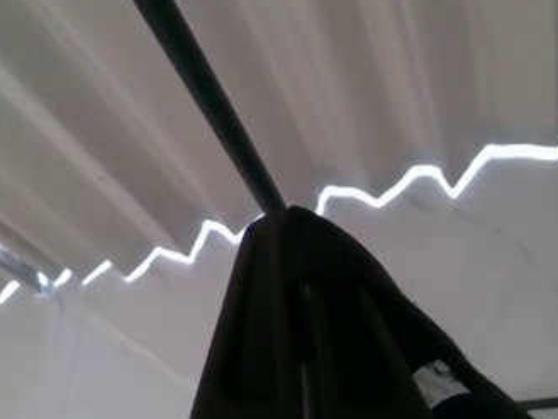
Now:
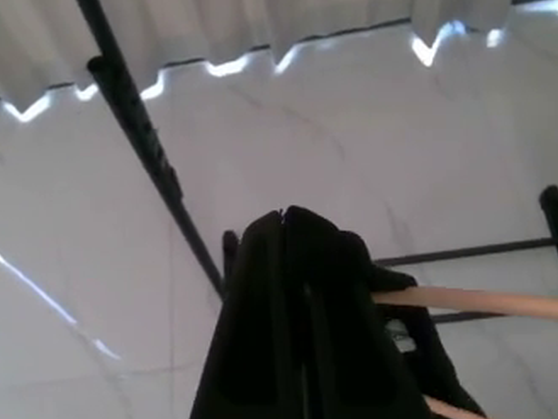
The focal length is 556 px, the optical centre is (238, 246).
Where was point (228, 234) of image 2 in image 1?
hidden
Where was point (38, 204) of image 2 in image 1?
[201, 329]
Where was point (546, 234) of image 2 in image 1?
out of view
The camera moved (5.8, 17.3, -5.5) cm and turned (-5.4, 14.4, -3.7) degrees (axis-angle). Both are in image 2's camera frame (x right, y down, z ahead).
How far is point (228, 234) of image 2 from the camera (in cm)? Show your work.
Match in image 1: hidden, so can't triangulate
Estimated depth: about 128.7 cm
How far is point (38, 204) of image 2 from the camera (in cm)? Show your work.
Match in image 1: (201, 329)
Lens distortion: small
With the camera's turn undone = (201, 329) rotated by (5.4, -14.4, 3.7) degrees = (52, 271)
Shift in y = 271 - 204 = 67 px
Pixels from centre = 271 - 246 = 25 px
Depth = (focal length * move down - pixels from centre * move ahead) / shift = (556 * 17.3 - 25 * (-5.5)) / 67 = (9618.8 - (-137.5)) / 67 = 9756.3 / 67 = 145.6 cm
